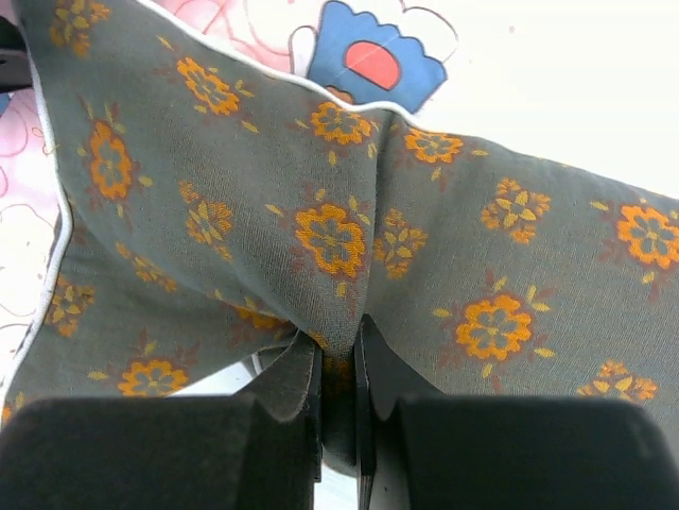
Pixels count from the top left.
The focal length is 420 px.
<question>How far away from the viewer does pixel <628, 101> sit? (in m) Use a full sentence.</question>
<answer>The z-distance from the camera to pixel <628, 101> is 0.180 meters.</answer>
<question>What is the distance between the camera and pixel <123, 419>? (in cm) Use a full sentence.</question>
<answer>The distance between the lens and pixel <123, 419> is 3.3 centimeters.</answer>
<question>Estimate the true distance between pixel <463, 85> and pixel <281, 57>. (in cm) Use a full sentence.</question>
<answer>The distance separating pixel <463, 85> and pixel <281, 57> is roughly 8.6 centimeters.</answer>
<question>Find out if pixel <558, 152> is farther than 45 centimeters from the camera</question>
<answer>No</answer>
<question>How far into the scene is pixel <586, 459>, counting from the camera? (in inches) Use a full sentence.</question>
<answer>The range from the camera to pixel <586, 459> is 1.2 inches.</answer>
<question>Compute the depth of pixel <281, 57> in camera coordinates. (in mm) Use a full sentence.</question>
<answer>Along the camera's viewing axis, pixel <281, 57> is 197 millimeters out.</answer>
